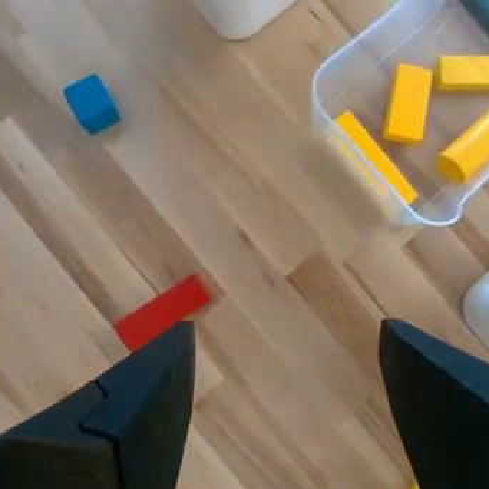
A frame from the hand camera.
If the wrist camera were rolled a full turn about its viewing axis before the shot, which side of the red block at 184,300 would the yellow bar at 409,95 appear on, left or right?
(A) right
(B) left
(A) right
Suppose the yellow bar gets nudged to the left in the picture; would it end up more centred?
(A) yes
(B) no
(A) yes
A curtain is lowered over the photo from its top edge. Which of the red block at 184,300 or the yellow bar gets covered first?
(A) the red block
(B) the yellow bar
(B) the yellow bar
